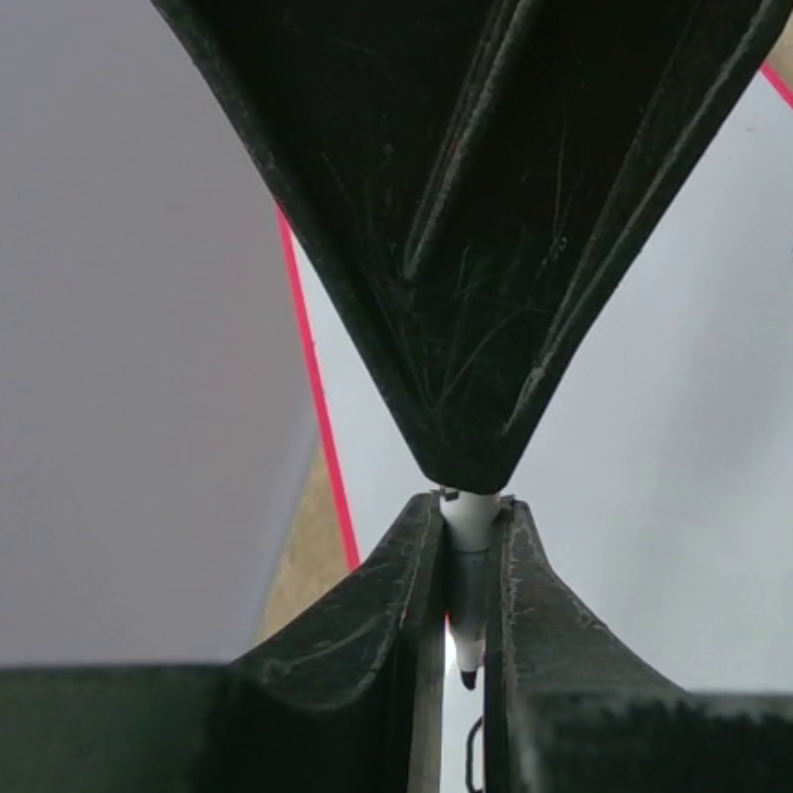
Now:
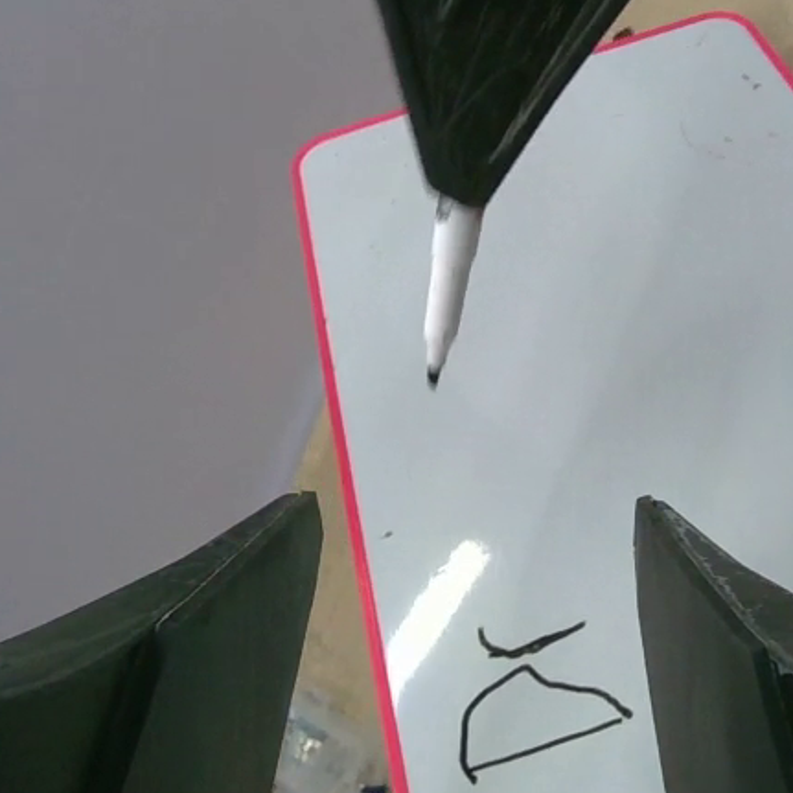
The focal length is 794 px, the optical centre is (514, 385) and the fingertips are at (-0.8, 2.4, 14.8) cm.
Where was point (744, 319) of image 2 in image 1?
[732, 319]
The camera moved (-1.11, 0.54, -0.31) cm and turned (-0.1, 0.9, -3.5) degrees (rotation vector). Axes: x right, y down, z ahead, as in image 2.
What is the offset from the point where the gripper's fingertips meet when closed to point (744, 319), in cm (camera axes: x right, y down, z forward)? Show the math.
In image 1: (732, 319)
Lens distortion: small
Without the rotation = (732, 319) rotated by (0.1, -0.9, 3.5) degrees = (722, 331)
Disparity in x = 722 − 744 = -22 px
Pixels from centre = 722 − 514 = 208 px
Depth = (focal length × move right − pixels from centre × move ahead) ÷ disparity = (794 × (-1.11) − 208 × (-0.31)) ÷ (-22) = (-881.34 − (-64.48)) ÷ (-22) = -816.86 ÷ (-22) = 37.1 cm
Right of the camera = (x − centre x) × depth ÷ focal length = (744 − 514) × 37.1 ÷ 794 = 10.7 cm
Down from the camera = (y − centre y) × depth ÷ focal length = (319 − 385) × 37.1 ÷ 794 = -3.1 cm
From the fingertips = (right, down, depth) − fingertips = (10.7, -3.1, 37.1) − (-0.8, 2.4, 14.8) = (11.5, -5.5, 22.3) cm
Between the fingers? no
